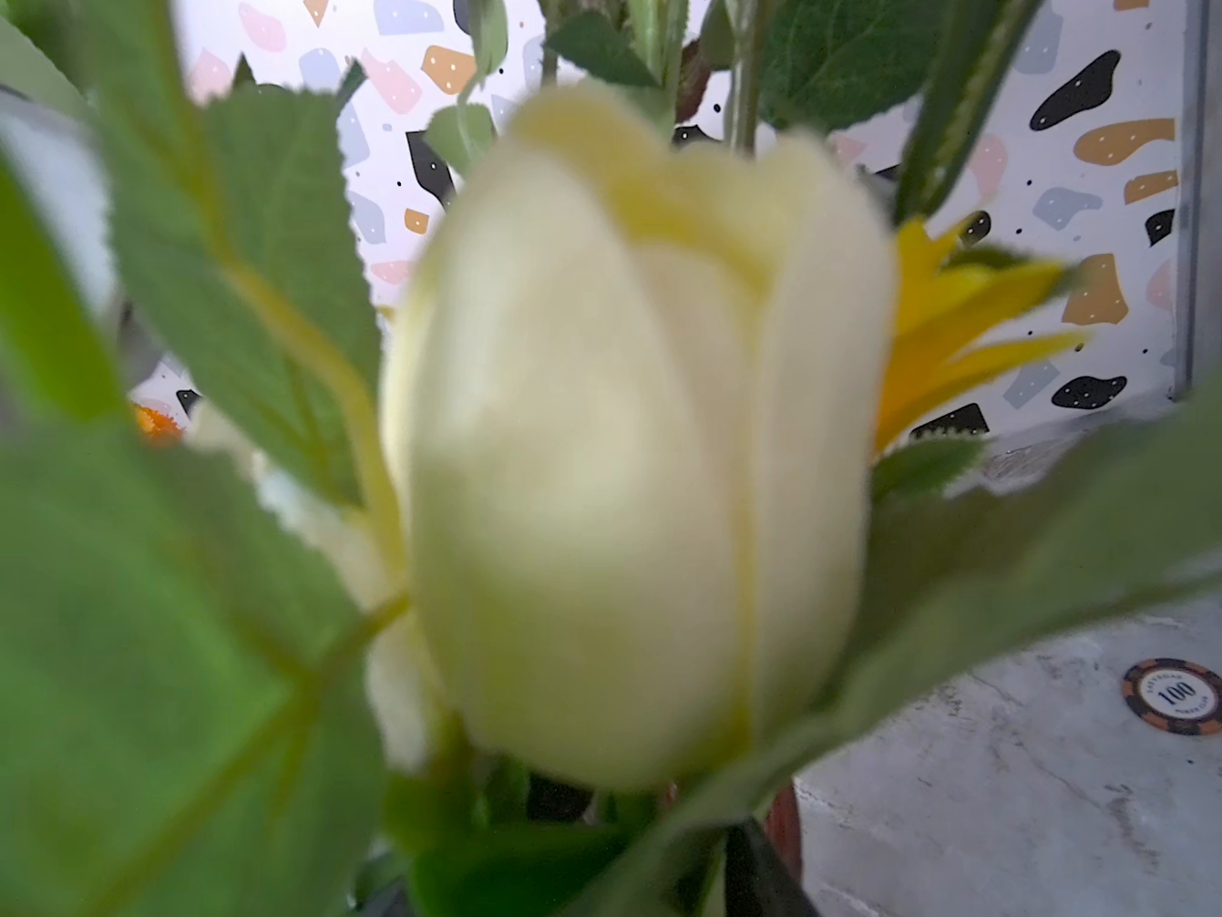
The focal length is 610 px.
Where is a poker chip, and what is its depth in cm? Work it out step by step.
Pixel: (1174, 691)
Edges: (1170, 732), (1188, 662)
Size in pixels = sqrt((1188 - 1170)^2 + (732 - 662)^2) = 72 px
Real size ≈ 3.6 cm
Depth = focal length * real size / size in pixels = 610 * 3.6 / 72 = 30.5 cm
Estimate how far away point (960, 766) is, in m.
0.310
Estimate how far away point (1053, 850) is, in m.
0.268
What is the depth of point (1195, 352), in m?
0.431
